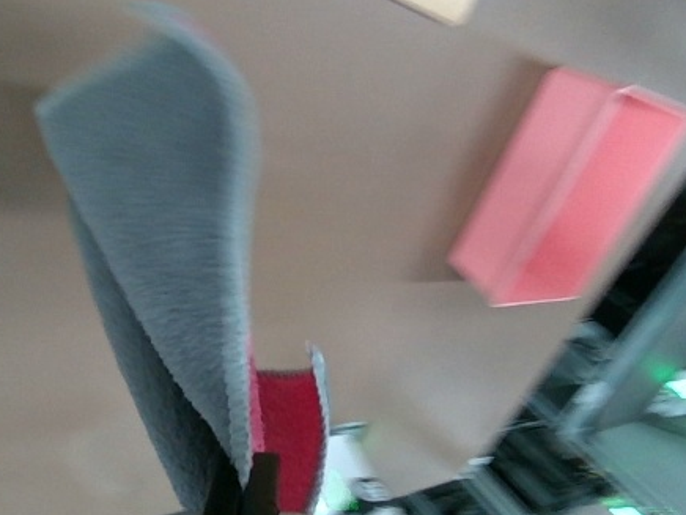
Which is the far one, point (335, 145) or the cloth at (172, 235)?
Point (335, 145).
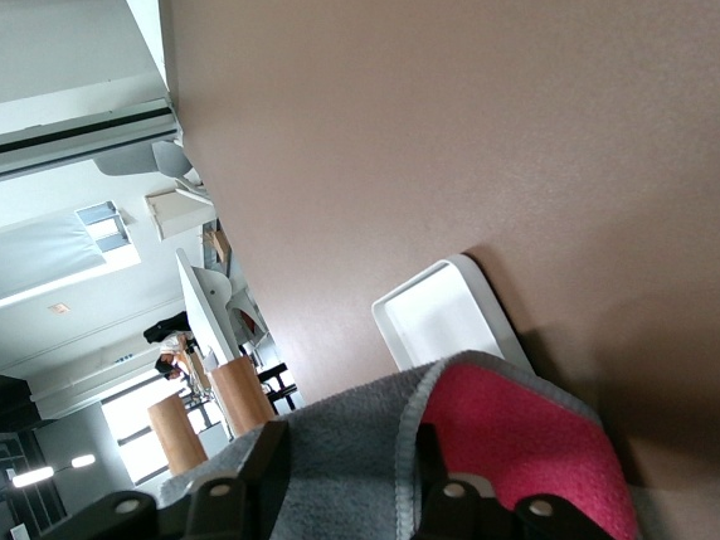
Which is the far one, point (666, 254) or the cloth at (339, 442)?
The cloth at (339, 442).
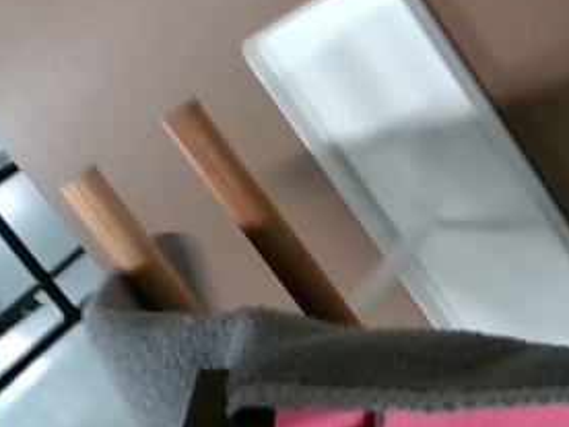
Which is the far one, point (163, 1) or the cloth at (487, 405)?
Point (163, 1).
